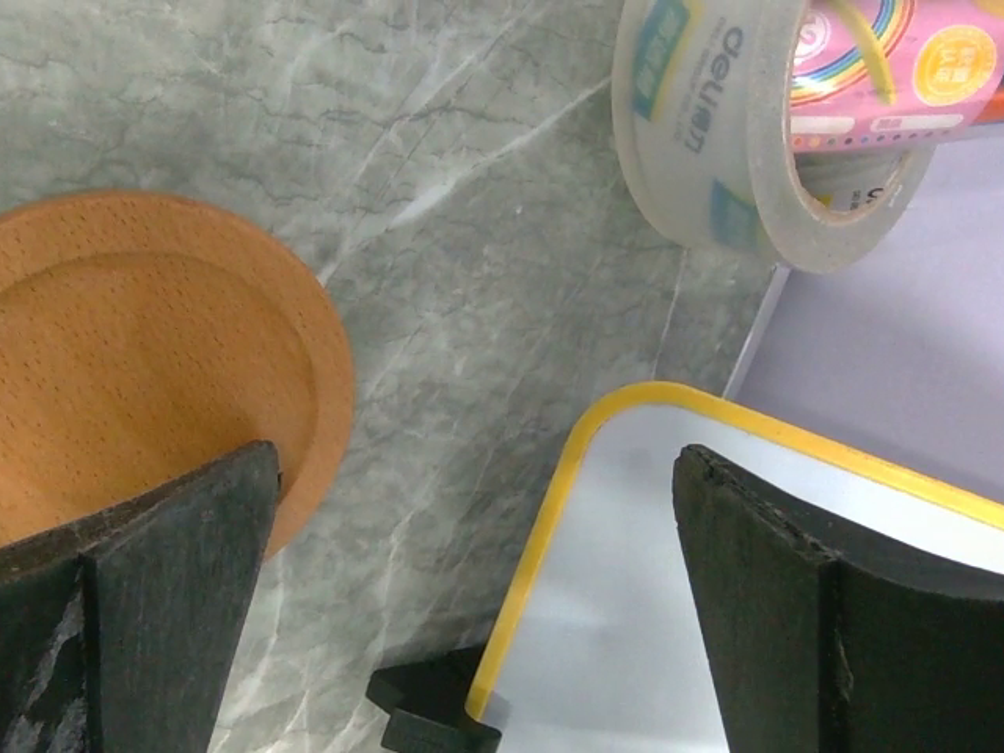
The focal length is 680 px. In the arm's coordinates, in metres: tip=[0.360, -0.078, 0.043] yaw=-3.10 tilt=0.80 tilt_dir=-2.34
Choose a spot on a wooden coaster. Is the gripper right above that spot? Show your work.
Wooden coaster: pixel (112, 341)
Where the gripper would land: (393, 405)
Error right in the picture ≈ -0.061 m
Error up in the picture ≈ 0.031 m
Picture right, in the arm's axes = (cos(yaw), sin(yaw)) = (cos(-3.10), sin(-3.10)) = (-0.999, -0.042)
Picture up, in the arm's axes = (-sin(yaw), cos(yaw)) = (0.042, -0.999)
Move = error right · picture right + error up · picture up = -0.061 · (-0.999, -0.042) + 0.031 · (0.042, -0.999) = (0.062, -0.028) m
Goal = tip + move = (0.360, -0.078) + (0.062, -0.028) = (0.422, -0.106) m
Distance to move = √(0.062² + (-0.028)²) = 0.068 m
Lined up (within 0.02 m)? 0.068 ≥ 0.02, so no
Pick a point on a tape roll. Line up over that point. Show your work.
Tape roll: pixel (725, 195)
Where the gripper would land: (393, 405)
Error right in the picture ≈ 0.087 m
Error up in the picture ≈ 0.050 m
Picture right, in the arm's axes = (cos(yaw), sin(yaw)) = (cos(-3.10), sin(-3.10)) = (-0.999, -0.042)
Picture up, in the arm's axes = (-sin(yaw), cos(yaw)) = (0.042, -0.999)
Move = error right · picture right + error up · picture up = 0.087 · (-0.999, -0.042) + 0.050 · (0.042, -0.999) = (-0.085, -0.054) m
Goal = tip + move = (0.360, -0.078) + (-0.085, -0.054) = (0.275, -0.132) m
Distance to move = √((-0.085)² + (-0.054)²) = 0.101 m
Lined up before moving (within 0.02 m)? 0.101 ≥ 0.02, so no
